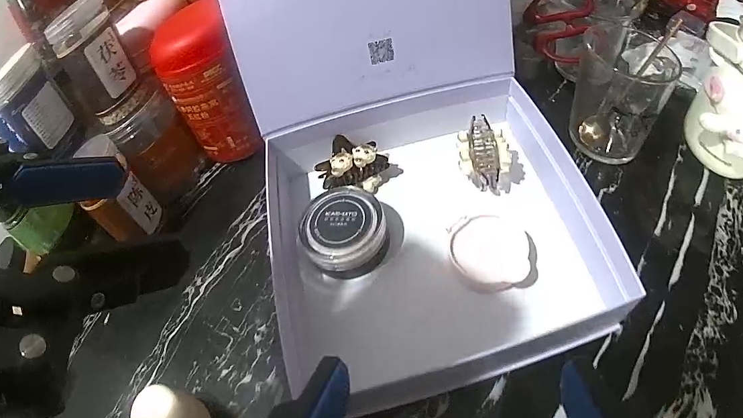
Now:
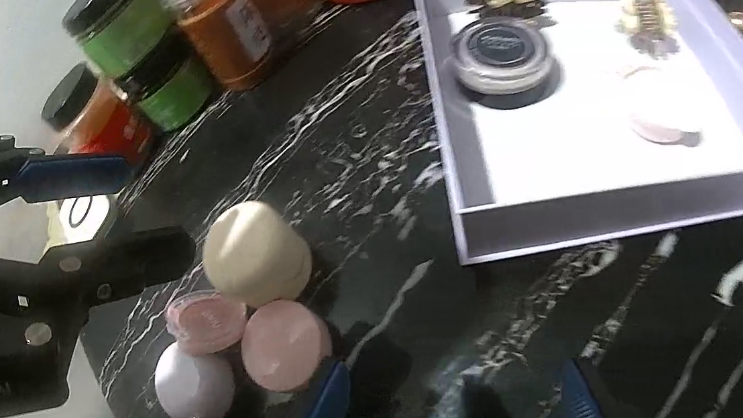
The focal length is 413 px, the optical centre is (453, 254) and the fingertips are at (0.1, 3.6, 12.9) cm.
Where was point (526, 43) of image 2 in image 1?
[363, 215]
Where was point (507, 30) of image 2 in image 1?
[346, 202]
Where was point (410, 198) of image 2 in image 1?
[278, 369]
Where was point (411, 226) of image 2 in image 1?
[282, 393]
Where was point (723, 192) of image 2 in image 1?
[551, 339]
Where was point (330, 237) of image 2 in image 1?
[224, 402]
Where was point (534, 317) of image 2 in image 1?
out of view
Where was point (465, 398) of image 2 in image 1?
out of view
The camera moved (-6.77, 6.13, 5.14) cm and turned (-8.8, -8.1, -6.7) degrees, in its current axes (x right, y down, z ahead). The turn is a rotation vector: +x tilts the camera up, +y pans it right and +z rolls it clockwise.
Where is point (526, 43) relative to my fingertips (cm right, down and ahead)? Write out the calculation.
Match in image 1: (363, 215)
Lens distortion: too large to triangulate
Depth by eye ~ 24.7 cm
Right of the camera ~ 4.9 cm
Down from the camera ~ -14.1 cm
Offset = (right, down, depth) - fingertips = (4.9, -14.1, 24.7) - (0.1, 3.6, 12.9) = (4.8, -17.7, 11.8) cm
Between the fingers? no
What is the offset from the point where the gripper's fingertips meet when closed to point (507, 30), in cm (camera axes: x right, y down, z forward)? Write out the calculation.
Match in image 1: (346, 202)
Lens distortion: too large to triangulate
Depth by eye ~ 25.3 cm
Right of the camera ~ 3.7 cm
Down from the camera ~ -15.5 cm
Offset = (right, down, depth) - fingertips = (3.7, -15.5, 25.3) - (0.1, 3.6, 12.9) = (3.6, -19.1, 12.4) cm
Between the fingers? no
